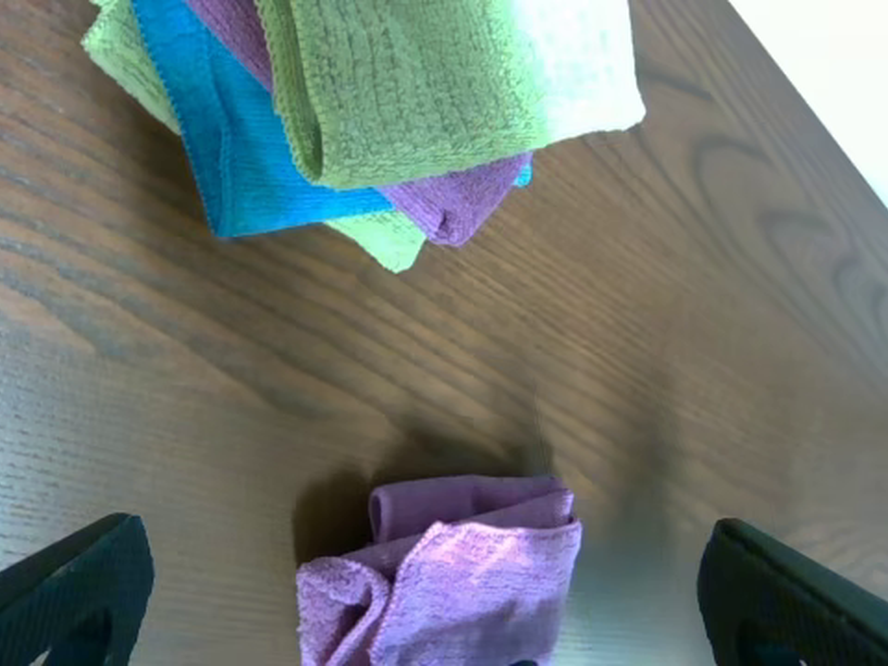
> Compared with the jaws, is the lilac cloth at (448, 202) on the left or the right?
My answer: right.
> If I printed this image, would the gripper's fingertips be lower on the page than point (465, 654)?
No.
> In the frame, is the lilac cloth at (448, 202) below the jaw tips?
No.
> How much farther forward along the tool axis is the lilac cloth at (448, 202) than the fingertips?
145 mm from the fingertips.
